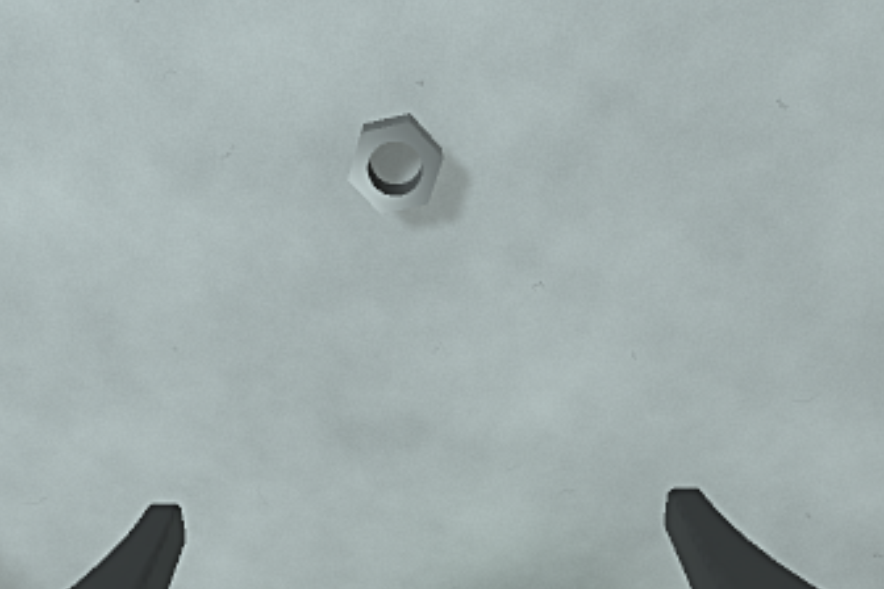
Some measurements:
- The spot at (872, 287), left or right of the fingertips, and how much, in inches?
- Maybe 6.1 in to the right.
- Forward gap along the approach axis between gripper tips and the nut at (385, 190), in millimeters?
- About 137 mm, forward only.
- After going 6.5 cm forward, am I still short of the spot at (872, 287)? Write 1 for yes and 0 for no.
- 1
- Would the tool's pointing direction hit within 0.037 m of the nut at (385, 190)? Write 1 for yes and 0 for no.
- 1
